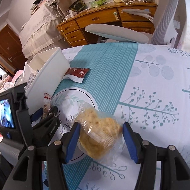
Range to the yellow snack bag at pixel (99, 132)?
The estimated depth of the yellow snack bag at pixel (99, 132) from the camera is 10.5 cm.

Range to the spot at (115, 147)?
The estimated depth of the spot at (115, 147) from the camera is 11.0 cm.

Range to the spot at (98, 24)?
The estimated depth of the spot at (98, 24) from the camera is 28.3 cm.

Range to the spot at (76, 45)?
The estimated depth of the spot at (76, 45) from the camera is 119.8 cm.

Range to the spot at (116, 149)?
The estimated depth of the spot at (116, 149) from the camera is 11.3 cm.

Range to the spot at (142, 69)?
The estimated depth of the spot at (142, 69) from the camera is 20.3 cm.

